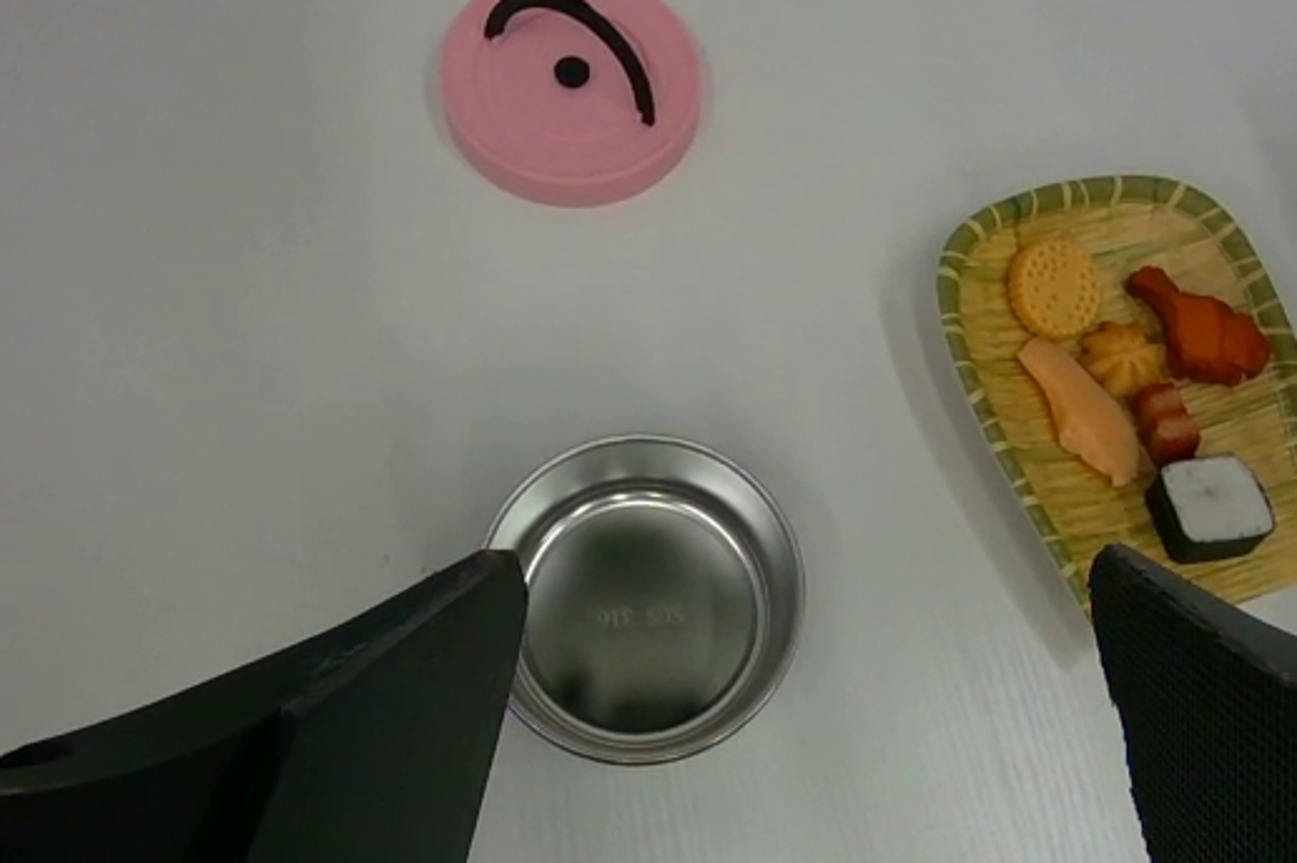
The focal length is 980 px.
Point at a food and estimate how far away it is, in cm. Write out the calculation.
Pixel: (1090, 420)
Opposite edges: (1018, 353), (1135, 470)
Size in the image = √((1135 − 1018)² + (470 − 353)²) = 165 px
True size ≈ 7.4 cm
Depth = focal length × true size ÷ size in the image = 980 × 7.4 ÷ 165 = 44.0 cm
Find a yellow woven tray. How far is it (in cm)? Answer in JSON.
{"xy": [1127, 219], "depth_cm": 47.5}
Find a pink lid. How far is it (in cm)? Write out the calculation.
Pixel: (570, 74)
Opposite edges: (442, 86), (701, 86)
Size in the image = 701 − 442 = 259 px
True size ≈ 11.9 cm
Depth = focal length × true size ÷ size in the image = 980 × 11.9 ÷ 259 = 45.0 cm
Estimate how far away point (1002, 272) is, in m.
0.460
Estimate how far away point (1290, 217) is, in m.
0.520
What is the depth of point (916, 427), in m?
0.451
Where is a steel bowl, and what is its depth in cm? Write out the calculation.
Pixel: (661, 558)
Opposite edges: (628, 438), (673, 759)
Size in the image = √((673 − 628)² + (759 − 438)²) = 324 px
True size ≈ 12.1 cm
Depth = focal length × true size ÷ size in the image = 980 × 12.1 ÷ 324 = 36.6 cm
